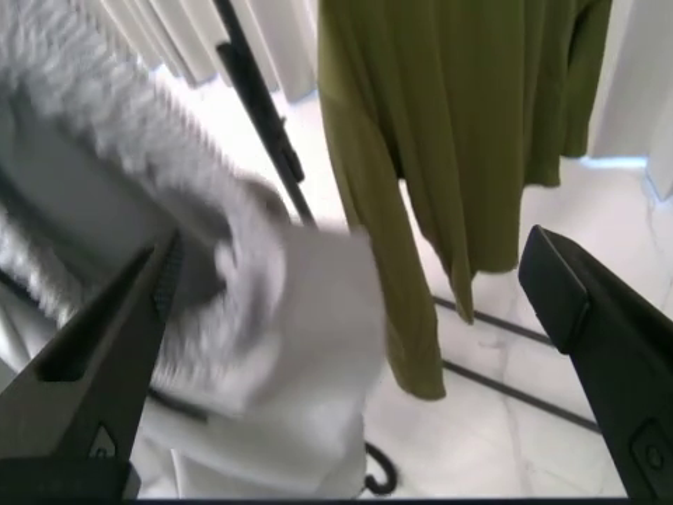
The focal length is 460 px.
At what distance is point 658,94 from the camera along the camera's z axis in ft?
3.430

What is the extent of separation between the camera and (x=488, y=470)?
95.1 cm

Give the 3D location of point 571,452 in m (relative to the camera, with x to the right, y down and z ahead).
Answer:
(0.481, 0.411, 0.938)

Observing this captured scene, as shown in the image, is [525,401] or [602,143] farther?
[602,143]

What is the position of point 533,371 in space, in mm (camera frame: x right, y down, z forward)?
(444, 268, 1036)

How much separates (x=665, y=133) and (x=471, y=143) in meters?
0.865

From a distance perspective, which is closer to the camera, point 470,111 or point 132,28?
point 470,111

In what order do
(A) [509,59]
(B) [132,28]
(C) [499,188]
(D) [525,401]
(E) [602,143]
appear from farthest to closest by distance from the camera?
(B) [132,28], (E) [602,143], (D) [525,401], (C) [499,188], (A) [509,59]

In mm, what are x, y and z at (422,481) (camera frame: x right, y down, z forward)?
(182, 488, 964)

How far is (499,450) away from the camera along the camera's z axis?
96.6 cm

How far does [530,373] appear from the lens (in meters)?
1.034

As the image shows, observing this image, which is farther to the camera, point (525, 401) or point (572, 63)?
point (525, 401)

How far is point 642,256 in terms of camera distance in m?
1.120

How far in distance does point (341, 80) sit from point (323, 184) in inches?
45.49

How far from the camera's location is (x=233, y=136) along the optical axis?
1.735 m

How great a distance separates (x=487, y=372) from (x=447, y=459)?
0.707ft

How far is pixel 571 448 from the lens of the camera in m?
0.941

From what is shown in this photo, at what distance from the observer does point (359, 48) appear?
35.3cm

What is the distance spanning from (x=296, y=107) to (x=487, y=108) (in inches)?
53.88

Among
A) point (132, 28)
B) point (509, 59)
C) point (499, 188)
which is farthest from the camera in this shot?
point (132, 28)

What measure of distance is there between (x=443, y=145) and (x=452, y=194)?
68 mm

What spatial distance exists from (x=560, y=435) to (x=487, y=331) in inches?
10.46

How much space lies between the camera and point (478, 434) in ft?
3.258
